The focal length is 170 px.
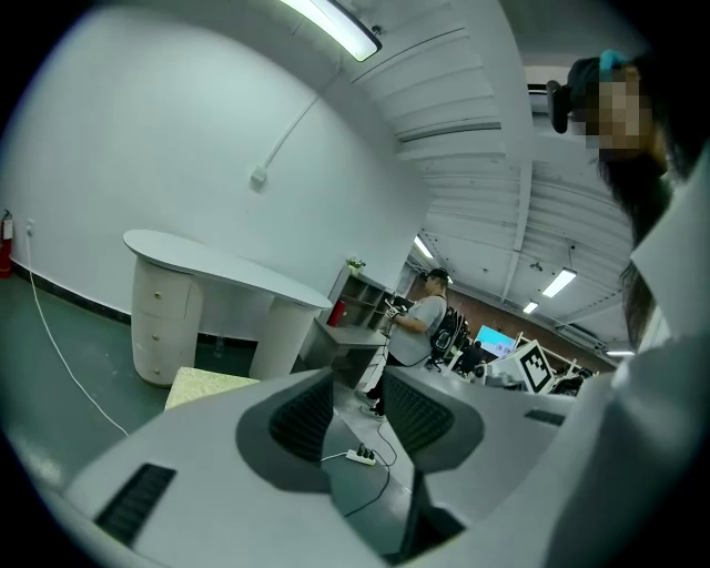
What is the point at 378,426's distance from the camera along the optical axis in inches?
52.08

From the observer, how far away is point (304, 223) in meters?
1.22

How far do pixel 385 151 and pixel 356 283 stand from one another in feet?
4.59

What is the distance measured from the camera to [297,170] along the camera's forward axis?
3.425ft

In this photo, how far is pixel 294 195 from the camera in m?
1.10

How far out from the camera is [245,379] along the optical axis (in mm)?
508

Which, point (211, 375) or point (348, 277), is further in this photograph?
point (348, 277)

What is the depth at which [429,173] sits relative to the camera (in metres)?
1.86

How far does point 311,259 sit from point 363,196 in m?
0.76

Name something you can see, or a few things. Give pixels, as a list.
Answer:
- stool (204, 386)

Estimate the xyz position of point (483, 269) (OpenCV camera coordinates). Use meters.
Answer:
(2.942, -0.359, 3.310)

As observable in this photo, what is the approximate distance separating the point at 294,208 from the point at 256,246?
39.1cm

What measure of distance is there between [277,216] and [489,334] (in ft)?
16.91

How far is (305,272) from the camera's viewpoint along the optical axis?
53.22 inches

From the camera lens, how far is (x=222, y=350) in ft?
3.22

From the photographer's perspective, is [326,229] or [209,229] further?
[326,229]

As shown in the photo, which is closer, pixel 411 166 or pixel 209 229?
pixel 209 229

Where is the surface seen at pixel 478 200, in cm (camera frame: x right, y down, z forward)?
(162.7, -111.5, 178.2)
